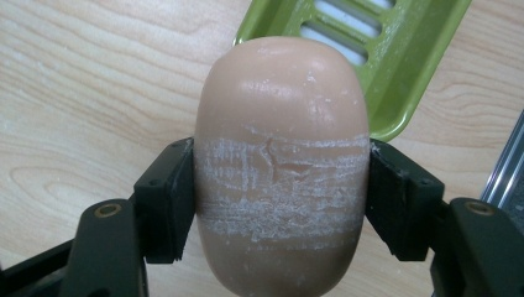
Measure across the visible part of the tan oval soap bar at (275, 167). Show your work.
True size ≈ 5.2 cm
Opposite edges: (195, 167), (367, 167)
Apparent size = 367 - 195 = 172 px
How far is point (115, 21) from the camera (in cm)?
15.5
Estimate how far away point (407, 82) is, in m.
0.133
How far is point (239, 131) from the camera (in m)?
0.069
